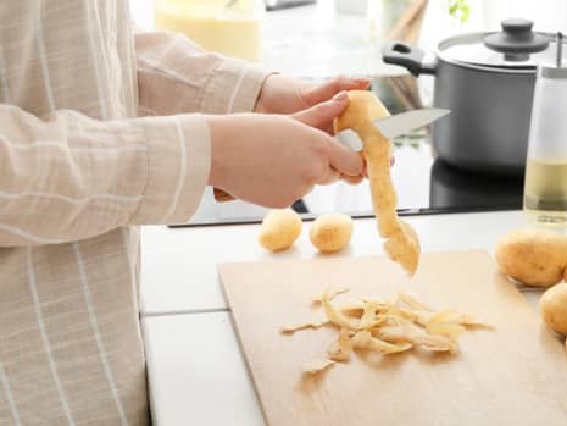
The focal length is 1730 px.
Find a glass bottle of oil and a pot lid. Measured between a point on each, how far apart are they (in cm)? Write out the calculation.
Glass bottle of oil: at (552, 144), depth ≈ 237.3 cm
Pot lid: at (515, 48), depth ≈ 254.9 cm
Difference across the image ≈ 15.4 cm
Depth difference = 254.9 - 237.3 = 17.6 cm
Distance = √(difference across the image² + depth difference²) = √(15.4² + 17.6²) = 23.4 cm
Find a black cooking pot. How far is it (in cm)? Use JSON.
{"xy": [495, 90], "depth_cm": 252.1}
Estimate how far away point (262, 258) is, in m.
2.30
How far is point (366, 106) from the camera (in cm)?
201.5
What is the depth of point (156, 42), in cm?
219.2
